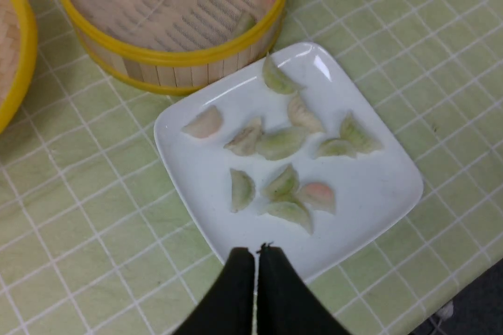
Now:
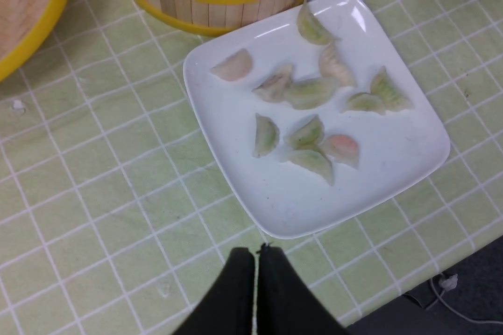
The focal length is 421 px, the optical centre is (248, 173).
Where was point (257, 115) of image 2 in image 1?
[231, 169]
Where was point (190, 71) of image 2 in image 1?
[160, 133]
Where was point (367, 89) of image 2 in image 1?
[336, 134]
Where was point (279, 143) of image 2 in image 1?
[256, 196]
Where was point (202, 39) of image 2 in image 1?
[172, 99]
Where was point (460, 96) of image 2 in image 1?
[428, 132]
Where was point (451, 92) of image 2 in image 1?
[419, 128]
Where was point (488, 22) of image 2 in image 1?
[447, 54]
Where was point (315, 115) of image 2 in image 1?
[289, 164]
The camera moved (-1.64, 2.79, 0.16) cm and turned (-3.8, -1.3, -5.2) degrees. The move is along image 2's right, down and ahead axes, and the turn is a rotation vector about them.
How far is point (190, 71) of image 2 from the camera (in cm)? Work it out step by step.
Same point in image 1: (160, 133)
Lens distortion: small
Corrected for the turn = (160, 133) rotated by (3.8, 1.3, 5.2) degrees = (174, 97)
Parallax in y = 97 - 71 = 26 px
Pixels from centre = 97 - 173 = -76 px
Depth = (focal length × move down - pixels from centre × move ahead) / parallax = (421 × 2.79 - (-76) × 0.16) / 26 = (1174.59 - (-12.16)) / 26 = 1186.75 / 26 = 45.6 cm
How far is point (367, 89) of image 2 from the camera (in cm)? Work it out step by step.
Same point in image 1: (336, 134)
Lens distortion: small
Corrected for the turn = (336, 134) rotated by (3.8, 1.3, 5.2) degrees = (351, 114)
Parallax in y = 114 - 89 = 25 px
Pixels from centre = 114 - 173 = -59 px
Depth = (focal length × move down - pixels from centre × move ahead) / parallax = (421 × 2.79 - (-59) × 0.16) / 25 = (1174.59 - (-9.44)) / 25 = 1184.03 / 25 = 47.4 cm
